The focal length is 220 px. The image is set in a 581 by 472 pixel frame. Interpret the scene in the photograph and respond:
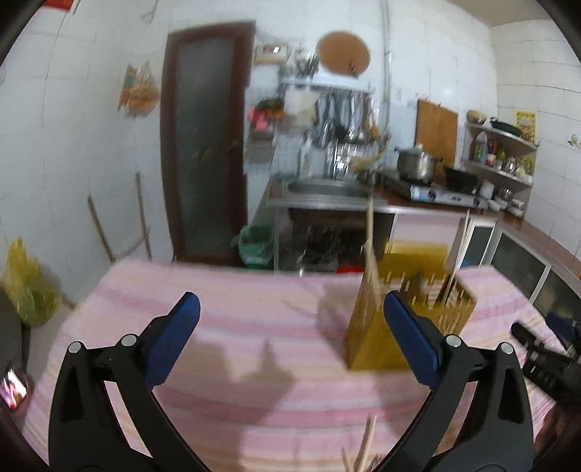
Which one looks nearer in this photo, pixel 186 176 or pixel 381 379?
pixel 381 379

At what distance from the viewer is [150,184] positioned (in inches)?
56.78

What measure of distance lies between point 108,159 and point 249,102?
3.257 ft

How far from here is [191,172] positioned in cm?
144.7

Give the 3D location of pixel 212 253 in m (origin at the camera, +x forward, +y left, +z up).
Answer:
(1.733, 0.631, -0.179)

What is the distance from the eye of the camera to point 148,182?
1433 millimetres

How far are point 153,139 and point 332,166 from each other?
1.290 meters

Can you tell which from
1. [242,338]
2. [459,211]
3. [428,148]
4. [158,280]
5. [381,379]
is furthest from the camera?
[428,148]

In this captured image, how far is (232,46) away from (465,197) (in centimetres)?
176.6

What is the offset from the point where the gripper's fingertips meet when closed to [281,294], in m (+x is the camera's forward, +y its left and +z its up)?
(0.270, 0.016, -0.081)

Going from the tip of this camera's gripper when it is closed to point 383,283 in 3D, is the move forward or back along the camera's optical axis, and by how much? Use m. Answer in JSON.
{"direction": "forward", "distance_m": 0.148}

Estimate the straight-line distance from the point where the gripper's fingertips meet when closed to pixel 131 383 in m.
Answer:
0.101

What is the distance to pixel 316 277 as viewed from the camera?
45.1 cm

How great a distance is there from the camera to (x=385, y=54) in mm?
1103

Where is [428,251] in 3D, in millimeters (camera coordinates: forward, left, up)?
(261, -186, -27)

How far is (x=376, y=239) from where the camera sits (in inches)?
45.83

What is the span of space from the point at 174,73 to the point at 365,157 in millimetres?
1469

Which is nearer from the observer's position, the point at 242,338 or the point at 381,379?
the point at 381,379

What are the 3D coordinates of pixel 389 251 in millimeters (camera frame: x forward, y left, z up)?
(261, -123, -25)

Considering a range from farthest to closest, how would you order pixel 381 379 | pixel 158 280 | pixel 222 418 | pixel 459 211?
pixel 459 211, pixel 158 280, pixel 381 379, pixel 222 418

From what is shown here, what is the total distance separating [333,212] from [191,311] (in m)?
1.000

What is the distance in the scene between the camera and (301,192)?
1.075m

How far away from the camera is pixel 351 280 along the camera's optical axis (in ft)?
1.464

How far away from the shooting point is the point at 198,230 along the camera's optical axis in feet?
5.388

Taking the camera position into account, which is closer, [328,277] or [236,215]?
[328,277]

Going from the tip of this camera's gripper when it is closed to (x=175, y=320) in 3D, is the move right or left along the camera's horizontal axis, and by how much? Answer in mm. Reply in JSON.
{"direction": "left", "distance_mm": 48}

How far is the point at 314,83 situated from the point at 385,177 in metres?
0.743
